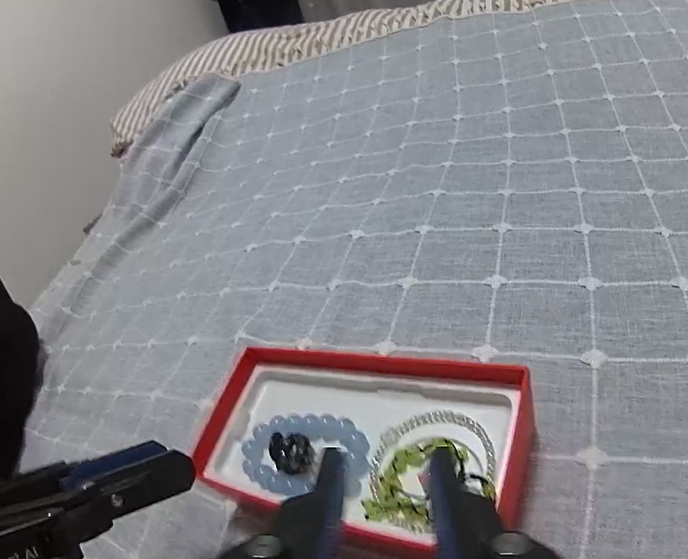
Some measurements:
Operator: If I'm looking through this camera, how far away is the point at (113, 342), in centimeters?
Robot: about 50.5 centimeters
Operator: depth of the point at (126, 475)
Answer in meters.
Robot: about 0.148 meters
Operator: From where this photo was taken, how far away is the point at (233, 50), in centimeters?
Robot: about 97.3 centimeters
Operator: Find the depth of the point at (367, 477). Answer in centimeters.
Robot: about 20.5 centimeters
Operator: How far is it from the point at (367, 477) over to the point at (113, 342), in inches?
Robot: about 17.0 inches
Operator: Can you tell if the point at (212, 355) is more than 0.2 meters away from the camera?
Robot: yes
